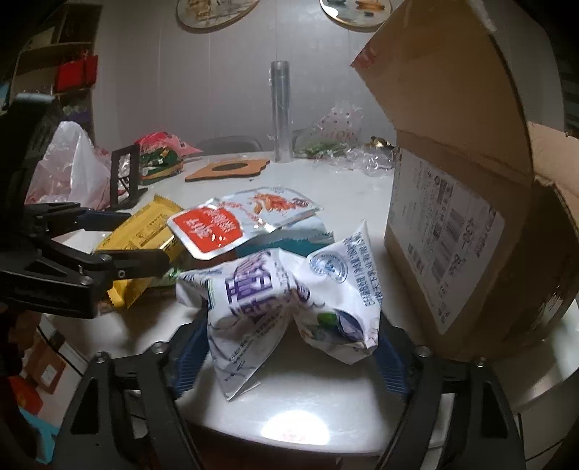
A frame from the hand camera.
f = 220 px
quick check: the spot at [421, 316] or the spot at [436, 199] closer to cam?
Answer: spot at [436, 199]
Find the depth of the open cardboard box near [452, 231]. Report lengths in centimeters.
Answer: 9.4
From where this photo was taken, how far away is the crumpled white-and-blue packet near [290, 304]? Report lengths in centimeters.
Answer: 9.6
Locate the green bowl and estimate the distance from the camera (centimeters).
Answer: green bowl not found
